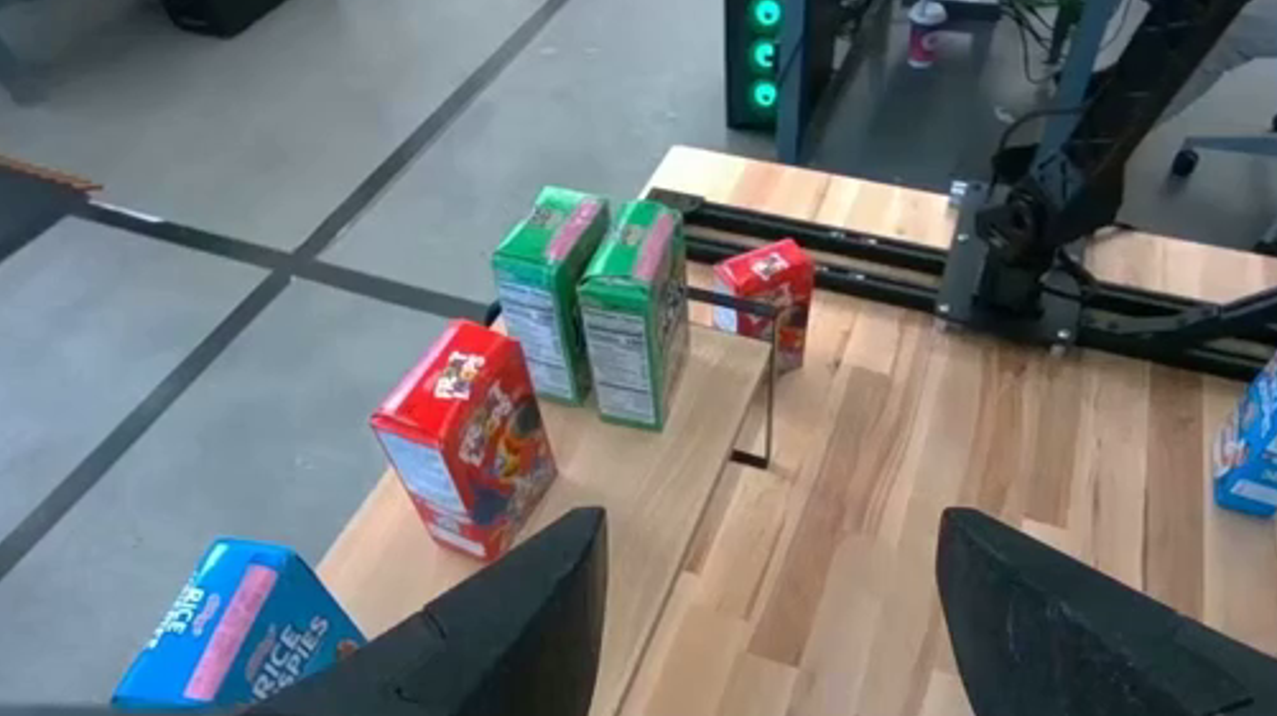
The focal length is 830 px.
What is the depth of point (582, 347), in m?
0.510
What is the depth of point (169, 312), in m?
2.026
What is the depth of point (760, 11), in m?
2.167
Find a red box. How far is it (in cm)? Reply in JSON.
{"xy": [457, 421], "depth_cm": 38.8}
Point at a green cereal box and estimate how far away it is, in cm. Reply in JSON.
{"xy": [633, 286], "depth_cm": 43.7}
